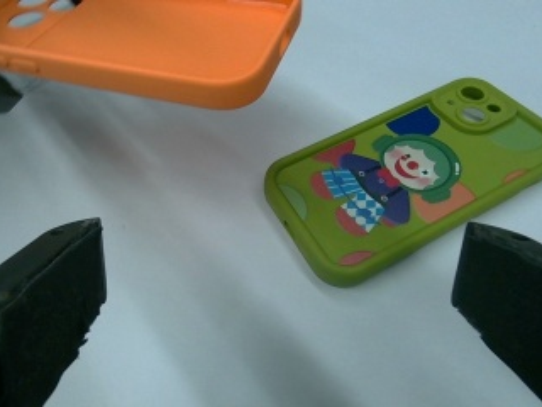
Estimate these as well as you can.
The direct distance between the surface at [485, 241] and the surface at [263, 258] works out to 11 centimetres.
Judging by eye, the surface at [510, 24] is 27 centimetres from the camera.
The distance of the surface at [510, 24] from the surface at [353, 365] is about 26 centimetres.
The nearer to the camera, of the surface at [485, 241] and the surface at [481, 80], is the surface at [485, 241].
Out of the surface at [263, 258] and the surface at [493, 324], the one further from the camera is the surface at [263, 258].
Of the surface at [461, 97] and the surface at [353, 365], nearest the camera position is the surface at [353, 365].
Between the surface at [493, 324] and the surface at [481, 80], the distance is 19 centimetres.
